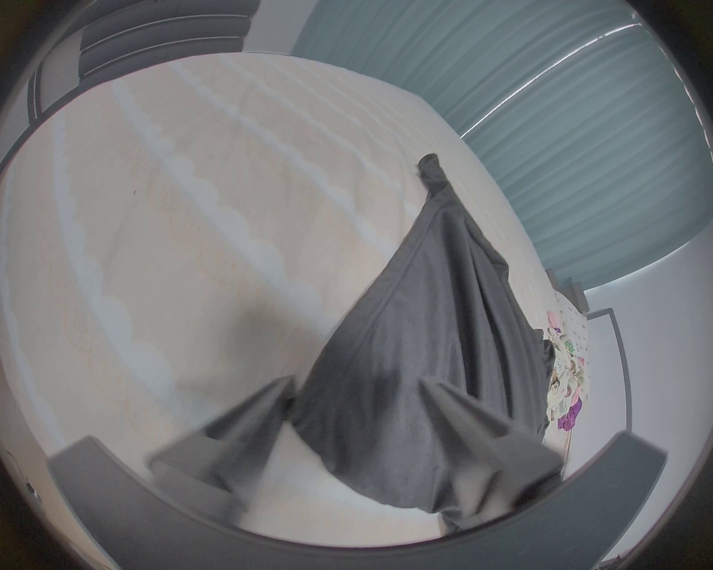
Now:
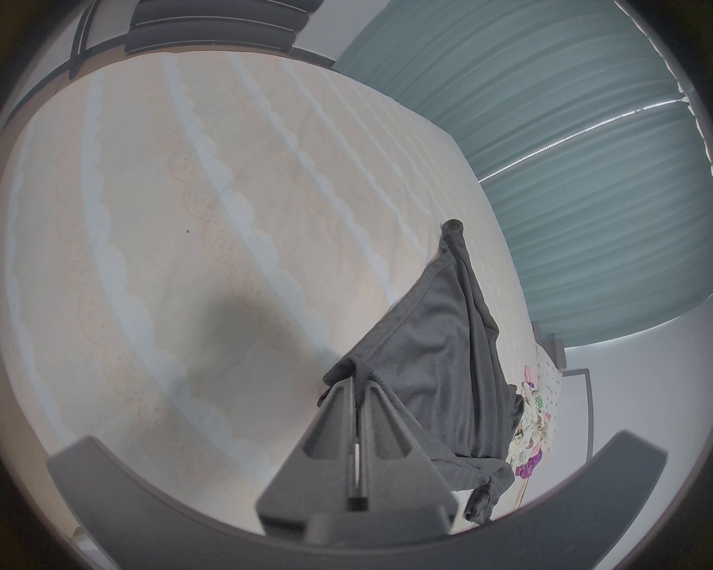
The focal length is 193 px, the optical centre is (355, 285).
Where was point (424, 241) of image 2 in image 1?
[396, 177]
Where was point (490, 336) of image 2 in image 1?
[500, 272]
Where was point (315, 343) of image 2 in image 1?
[264, 274]
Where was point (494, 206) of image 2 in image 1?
[482, 158]
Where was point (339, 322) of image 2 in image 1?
[293, 251]
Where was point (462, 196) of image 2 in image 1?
[440, 144]
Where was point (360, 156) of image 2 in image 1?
[308, 111]
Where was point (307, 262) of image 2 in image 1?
[250, 198]
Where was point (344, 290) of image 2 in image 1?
[297, 219]
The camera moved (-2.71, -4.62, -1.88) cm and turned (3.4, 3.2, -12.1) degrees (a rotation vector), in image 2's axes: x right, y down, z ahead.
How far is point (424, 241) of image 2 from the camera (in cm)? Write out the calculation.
In image 1: (396, 177)
Lens distortion: too large to triangulate
Depth ≈ 23.3 cm
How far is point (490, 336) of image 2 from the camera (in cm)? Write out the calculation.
In image 1: (500, 272)
Lens distortion: too large to triangulate
Depth ≈ 30.0 cm
